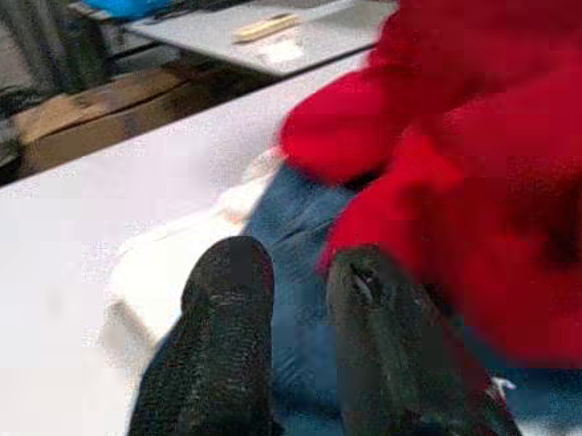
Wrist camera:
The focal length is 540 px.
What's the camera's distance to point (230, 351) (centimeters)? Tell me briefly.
The camera is separated from point (230, 351) by 6.4 cm.
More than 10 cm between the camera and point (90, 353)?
Yes.
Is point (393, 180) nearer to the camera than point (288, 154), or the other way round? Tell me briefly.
Of point (288, 154) and point (393, 180), nearest the camera position is point (393, 180).
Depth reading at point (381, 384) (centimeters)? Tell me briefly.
The camera sees point (381, 384) at a depth of 6.4 cm.
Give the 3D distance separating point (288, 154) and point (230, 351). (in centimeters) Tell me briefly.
distance from point (288, 154) to point (230, 351) is roughly 29.0 cm
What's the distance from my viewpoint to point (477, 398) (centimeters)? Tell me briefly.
The z-distance from the camera to point (477, 398) is 6.3 cm.
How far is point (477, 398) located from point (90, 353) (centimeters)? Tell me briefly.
From point (477, 398) to point (90, 353) it is 30.7 cm.
